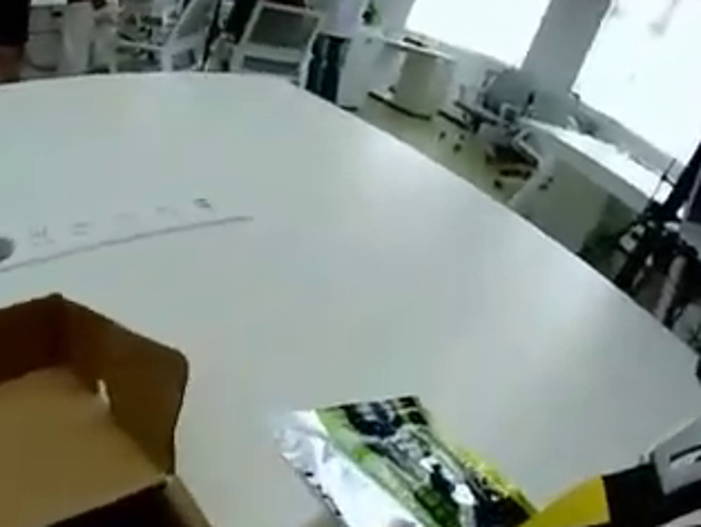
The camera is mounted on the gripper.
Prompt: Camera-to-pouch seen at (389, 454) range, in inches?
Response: About 7.3 inches from the camera.

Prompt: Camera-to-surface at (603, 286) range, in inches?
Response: About 23.7 inches from the camera.

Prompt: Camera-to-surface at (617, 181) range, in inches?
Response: About 70.4 inches from the camera.

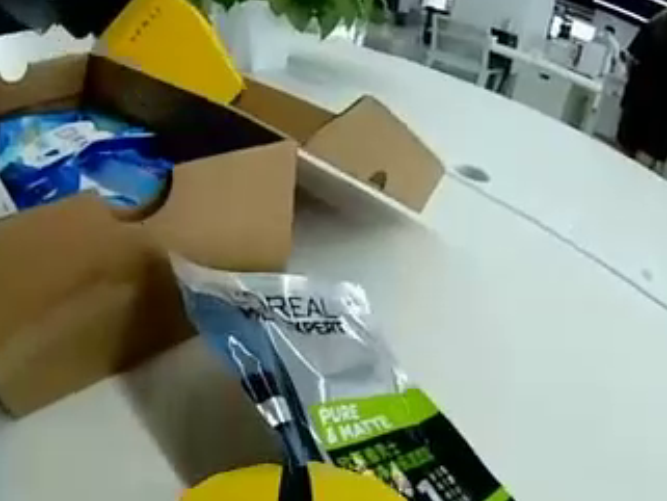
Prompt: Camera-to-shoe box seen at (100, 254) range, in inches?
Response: About 5.5 inches from the camera.

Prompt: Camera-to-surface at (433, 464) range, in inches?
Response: About 5.0 inches from the camera.

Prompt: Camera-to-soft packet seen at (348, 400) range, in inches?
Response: About 5.4 inches from the camera.

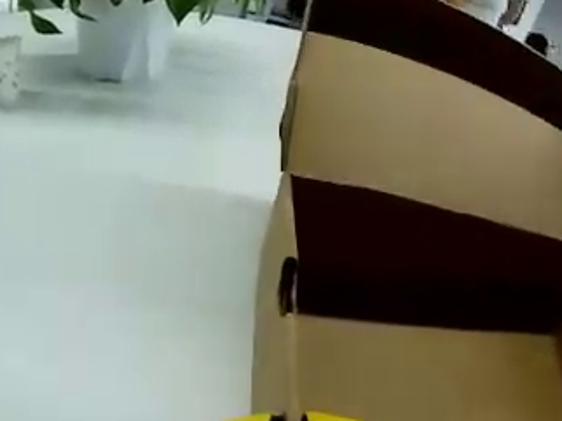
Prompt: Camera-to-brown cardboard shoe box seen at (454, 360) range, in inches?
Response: About 8.8 inches from the camera.

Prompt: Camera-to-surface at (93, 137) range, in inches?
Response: About 13.9 inches from the camera.

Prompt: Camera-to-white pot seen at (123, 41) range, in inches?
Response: About 16.7 inches from the camera.

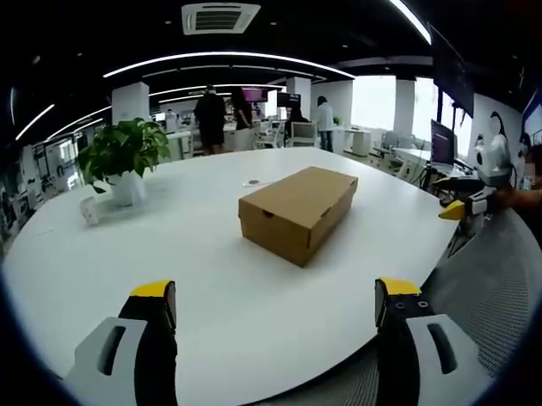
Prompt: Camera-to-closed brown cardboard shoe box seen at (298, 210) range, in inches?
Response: About 12.3 inches from the camera.

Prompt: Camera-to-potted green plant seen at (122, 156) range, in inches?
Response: About 16.1 inches from the camera.

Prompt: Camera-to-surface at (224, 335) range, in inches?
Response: About 7.6 inches from the camera.

